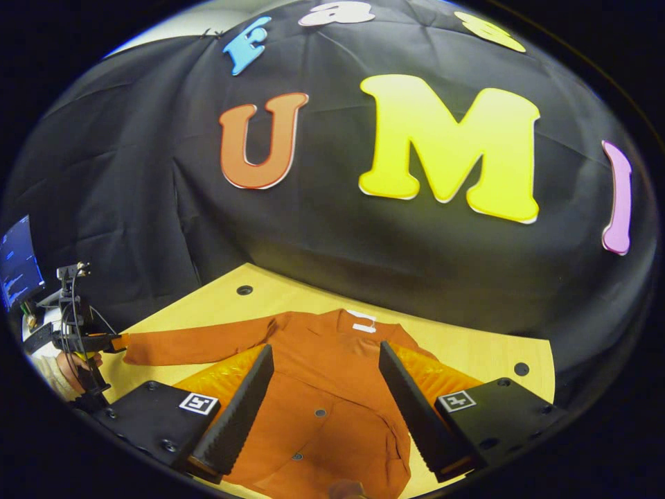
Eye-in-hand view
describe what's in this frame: A fisheye view past two black gripper jaws shows a rust-orange buttoned garment laid on a light wood table, with colorful letters on a black cloth backdrop and another device at the left edge.
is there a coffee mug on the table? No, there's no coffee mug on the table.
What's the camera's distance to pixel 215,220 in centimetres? 71.0 centimeters
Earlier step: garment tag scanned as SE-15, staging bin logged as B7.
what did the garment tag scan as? SE-15
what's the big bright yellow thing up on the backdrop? It's a large yellow letter M.
